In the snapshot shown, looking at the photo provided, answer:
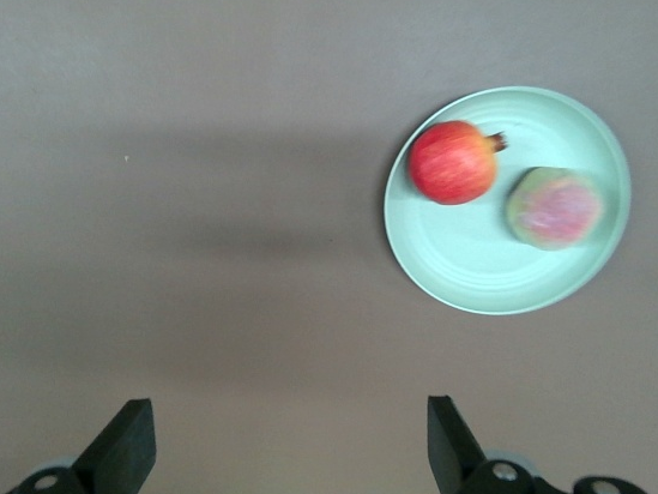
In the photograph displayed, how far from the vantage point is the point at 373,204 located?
490 mm

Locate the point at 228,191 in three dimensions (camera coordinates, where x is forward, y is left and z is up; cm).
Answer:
(50.4, 11.0, 6.1)

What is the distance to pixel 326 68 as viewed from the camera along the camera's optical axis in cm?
45.4

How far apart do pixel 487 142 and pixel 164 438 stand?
0.54m

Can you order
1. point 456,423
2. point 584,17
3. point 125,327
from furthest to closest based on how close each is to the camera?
point 125,327 → point 584,17 → point 456,423

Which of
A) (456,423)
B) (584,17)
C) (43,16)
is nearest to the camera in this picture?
(456,423)

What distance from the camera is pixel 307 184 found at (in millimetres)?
491

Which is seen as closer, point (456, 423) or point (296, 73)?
point (456, 423)

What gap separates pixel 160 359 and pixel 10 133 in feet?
1.03

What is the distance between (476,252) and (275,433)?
0.34 metres

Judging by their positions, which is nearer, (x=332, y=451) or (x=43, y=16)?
(x=43, y=16)

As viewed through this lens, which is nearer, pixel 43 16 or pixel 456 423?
pixel 456 423

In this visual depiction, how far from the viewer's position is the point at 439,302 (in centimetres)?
51.4

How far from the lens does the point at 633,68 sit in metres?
0.42

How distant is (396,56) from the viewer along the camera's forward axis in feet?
1.45

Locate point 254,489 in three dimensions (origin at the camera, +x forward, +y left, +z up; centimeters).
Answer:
(62.4, 10.0, -32.5)

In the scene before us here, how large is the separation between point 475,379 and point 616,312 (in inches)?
6.51

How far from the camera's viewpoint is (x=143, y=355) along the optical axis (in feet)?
1.91

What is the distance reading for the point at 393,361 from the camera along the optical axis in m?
0.54

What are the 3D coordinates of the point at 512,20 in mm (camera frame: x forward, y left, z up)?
(422, -169, 208)

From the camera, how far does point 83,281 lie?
0.56 meters

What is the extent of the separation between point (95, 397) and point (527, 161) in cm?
60.1

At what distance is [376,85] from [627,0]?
0.755ft
